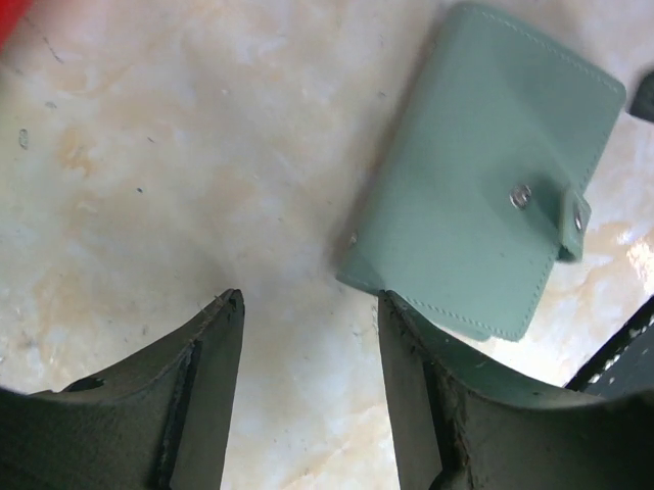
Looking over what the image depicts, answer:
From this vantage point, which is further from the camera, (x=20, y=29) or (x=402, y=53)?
(x=402, y=53)

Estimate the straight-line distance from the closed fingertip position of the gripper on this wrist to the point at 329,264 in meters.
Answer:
0.021

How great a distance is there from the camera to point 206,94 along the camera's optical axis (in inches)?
5.66

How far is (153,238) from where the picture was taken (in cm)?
14.6

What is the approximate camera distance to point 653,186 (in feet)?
0.665

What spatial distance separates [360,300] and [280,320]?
32 millimetres

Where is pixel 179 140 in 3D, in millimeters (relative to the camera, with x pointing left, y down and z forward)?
(49, -35, 143)

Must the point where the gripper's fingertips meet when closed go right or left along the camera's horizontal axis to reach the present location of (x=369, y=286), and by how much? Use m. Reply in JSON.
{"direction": "right", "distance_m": 0.020}

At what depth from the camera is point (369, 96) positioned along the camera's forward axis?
0.523 feet

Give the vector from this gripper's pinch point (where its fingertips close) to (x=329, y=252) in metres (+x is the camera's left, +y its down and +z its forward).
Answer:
(-0.007, -0.016, 0.016)

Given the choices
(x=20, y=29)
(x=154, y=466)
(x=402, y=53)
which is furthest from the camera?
(x=402, y=53)

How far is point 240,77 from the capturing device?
0.146m

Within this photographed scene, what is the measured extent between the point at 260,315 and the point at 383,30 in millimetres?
112

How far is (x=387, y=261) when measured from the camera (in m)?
0.151

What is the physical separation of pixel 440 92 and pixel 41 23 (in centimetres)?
12.6

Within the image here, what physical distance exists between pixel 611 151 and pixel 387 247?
118 millimetres

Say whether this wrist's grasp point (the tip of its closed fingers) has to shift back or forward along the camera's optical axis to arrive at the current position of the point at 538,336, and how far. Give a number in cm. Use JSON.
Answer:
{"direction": "forward", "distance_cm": 4.9}

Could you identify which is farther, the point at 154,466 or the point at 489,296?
the point at 489,296

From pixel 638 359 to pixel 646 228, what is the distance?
0.063 meters

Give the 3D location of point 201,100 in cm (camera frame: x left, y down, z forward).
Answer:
(4.1, -4.8, 14.3)

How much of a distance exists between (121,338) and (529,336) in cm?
16.7

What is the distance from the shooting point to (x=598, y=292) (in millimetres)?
204

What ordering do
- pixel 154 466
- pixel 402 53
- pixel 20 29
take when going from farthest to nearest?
pixel 402 53 > pixel 20 29 > pixel 154 466

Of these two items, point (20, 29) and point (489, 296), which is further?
point (489, 296)

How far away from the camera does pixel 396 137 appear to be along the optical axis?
0.155 m

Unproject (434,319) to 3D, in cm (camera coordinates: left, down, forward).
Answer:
(-3.8, 2.6, 15.8)

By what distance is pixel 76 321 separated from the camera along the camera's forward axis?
143 mm
